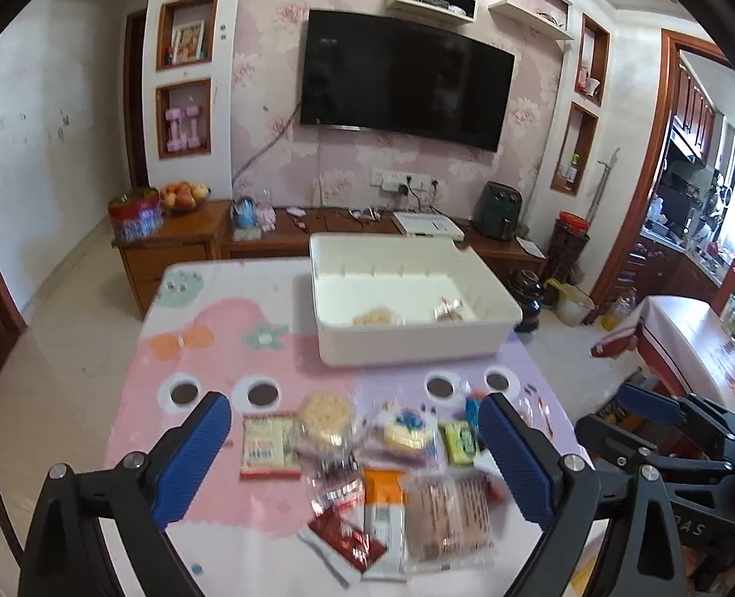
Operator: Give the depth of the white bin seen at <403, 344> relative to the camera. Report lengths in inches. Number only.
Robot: 16.5
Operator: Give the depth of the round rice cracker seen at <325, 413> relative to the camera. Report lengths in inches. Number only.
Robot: 12.9
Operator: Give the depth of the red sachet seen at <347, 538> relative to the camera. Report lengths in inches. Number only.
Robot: 9.2
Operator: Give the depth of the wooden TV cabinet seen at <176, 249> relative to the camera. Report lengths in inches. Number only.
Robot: 42.9
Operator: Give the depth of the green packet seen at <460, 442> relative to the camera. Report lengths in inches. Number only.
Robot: 13.4
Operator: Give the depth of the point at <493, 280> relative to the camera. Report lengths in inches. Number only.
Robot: 20.6
